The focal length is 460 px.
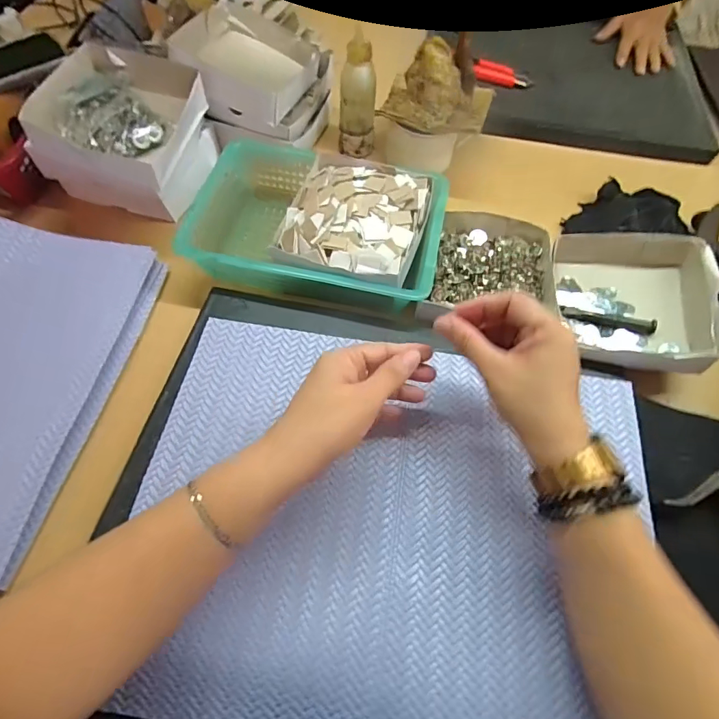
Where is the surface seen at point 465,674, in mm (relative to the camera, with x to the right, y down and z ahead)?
(71, 211, 306)

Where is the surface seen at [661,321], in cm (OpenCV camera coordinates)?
(29.8, -3.8, 45.2)

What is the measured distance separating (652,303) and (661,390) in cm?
8.9

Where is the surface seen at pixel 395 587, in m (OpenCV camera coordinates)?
(0.026, 0.164, 0.328)

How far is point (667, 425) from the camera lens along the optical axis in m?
0.42

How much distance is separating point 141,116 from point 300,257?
21.8 cm

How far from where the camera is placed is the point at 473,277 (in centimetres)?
48.5

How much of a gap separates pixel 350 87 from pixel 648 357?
41.7cm

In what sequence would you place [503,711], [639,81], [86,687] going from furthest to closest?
[639,81] > [503,711] > [86,687]

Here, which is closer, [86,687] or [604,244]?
[86,687]

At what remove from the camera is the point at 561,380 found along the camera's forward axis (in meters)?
0.30

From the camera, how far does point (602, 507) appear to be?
0.909 feet

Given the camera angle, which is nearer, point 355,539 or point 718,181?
point 355,539

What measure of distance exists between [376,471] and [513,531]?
11.4cm

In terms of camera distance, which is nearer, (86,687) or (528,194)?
(86,687)

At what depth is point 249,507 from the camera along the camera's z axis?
273 millimetres

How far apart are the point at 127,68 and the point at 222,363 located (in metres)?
0.33

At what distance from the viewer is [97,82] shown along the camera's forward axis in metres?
0.46

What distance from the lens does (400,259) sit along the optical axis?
425mm

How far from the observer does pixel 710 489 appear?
366 millimetres

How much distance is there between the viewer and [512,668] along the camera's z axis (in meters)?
0.31

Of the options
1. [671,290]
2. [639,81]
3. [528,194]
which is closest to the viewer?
[671,290]

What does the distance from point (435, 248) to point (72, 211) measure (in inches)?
17.21
